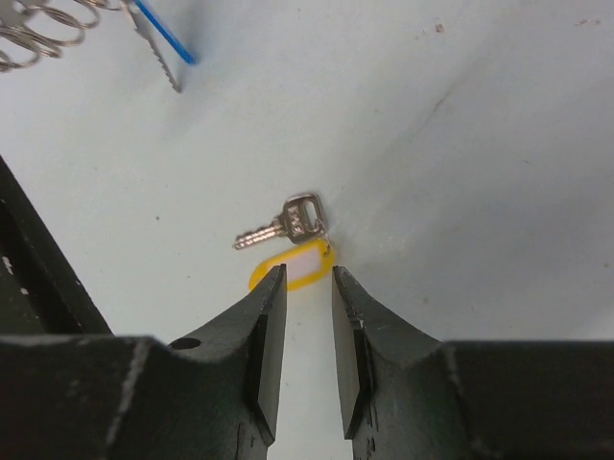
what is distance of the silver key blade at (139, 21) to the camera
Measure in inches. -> about 9.3 inches
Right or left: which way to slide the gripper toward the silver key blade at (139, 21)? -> left
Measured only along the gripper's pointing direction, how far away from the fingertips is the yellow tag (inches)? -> about 1.1 inches
